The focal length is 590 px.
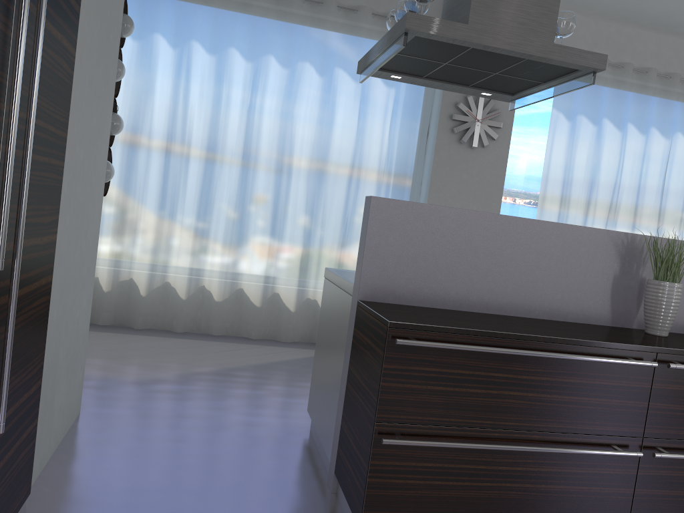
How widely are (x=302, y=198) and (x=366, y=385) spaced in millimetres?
3303

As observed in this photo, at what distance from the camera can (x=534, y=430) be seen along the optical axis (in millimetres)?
2221

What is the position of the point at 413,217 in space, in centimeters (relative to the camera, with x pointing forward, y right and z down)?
(255, 31, -17)

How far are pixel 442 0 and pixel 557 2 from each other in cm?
318

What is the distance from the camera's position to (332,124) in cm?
544

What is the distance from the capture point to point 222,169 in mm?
5253

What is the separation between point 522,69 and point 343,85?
2689mm

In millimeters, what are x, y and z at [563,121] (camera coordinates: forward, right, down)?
(5858, 2190, -1338)

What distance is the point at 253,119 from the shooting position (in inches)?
207

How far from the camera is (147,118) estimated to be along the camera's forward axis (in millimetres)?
5096

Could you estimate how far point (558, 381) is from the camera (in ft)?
7.30

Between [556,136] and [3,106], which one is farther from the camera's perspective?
[556,136]

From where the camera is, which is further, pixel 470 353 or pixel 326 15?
pixel 326 15

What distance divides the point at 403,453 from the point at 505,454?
1.31 feet

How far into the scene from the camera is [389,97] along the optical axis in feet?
17.9

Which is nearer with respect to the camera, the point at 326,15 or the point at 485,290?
the point at 485,290

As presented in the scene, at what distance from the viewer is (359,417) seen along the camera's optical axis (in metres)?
2.29

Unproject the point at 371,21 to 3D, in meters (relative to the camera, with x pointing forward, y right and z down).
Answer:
(5.38, 0.27, -2.14)

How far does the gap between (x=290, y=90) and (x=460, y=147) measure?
5.49ft

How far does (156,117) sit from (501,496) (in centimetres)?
418

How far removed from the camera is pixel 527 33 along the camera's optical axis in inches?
104

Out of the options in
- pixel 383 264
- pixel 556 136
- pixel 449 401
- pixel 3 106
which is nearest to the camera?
pixel 3 106

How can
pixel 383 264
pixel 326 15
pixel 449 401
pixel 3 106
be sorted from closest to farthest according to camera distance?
pixel 3 106 < pixel 449 401 < pixel 383 264 < pixel 326 15
